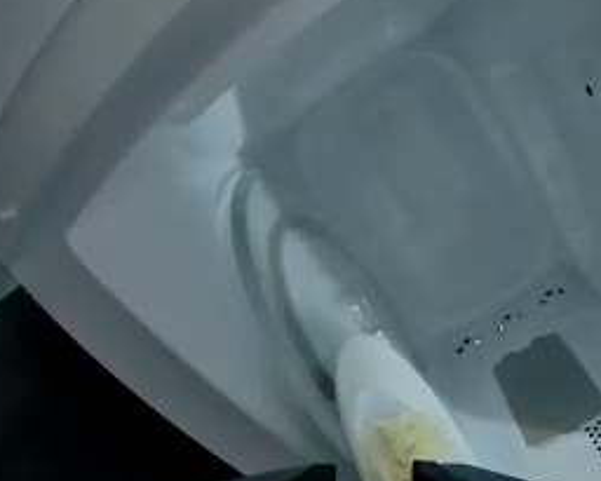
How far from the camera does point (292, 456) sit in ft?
0.393

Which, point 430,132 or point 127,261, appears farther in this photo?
point 430,132

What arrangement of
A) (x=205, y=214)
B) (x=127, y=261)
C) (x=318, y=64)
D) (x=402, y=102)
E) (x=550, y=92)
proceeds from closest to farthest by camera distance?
(x=127, y=261) < (x=205, y=214) < (x=550, y=92) < (x=318, y=64) < (x=402, y=102)

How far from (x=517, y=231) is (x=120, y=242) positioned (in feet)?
1.115

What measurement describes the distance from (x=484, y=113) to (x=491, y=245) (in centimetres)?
12.9

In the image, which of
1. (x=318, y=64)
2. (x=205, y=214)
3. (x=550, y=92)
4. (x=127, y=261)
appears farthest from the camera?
(x=318, y=64)

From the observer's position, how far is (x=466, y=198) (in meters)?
0.313

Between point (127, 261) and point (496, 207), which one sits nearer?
point (127, 261)

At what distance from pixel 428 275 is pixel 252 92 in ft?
0.798

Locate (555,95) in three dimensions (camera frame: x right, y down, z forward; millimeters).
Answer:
(163, -104, 194)

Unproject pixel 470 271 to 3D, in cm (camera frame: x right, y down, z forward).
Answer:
(17.3, 2.9, 33.5)

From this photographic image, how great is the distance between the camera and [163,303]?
112mm

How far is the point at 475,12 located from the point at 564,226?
8.25 inches

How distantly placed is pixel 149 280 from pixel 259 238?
0.067 meters

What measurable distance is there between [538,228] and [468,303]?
0.109m

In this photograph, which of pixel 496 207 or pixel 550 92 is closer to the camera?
pixel 550 92

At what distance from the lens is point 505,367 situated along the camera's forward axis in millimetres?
281

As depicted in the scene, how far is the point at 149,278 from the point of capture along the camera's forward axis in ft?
0.367

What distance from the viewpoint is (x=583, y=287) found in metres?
0.279

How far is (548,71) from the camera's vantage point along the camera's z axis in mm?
185

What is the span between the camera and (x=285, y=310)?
152 mm

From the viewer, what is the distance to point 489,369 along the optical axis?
0.293 meters

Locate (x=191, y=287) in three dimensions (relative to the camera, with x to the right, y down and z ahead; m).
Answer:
(-0.038, 0.016, 0.123)
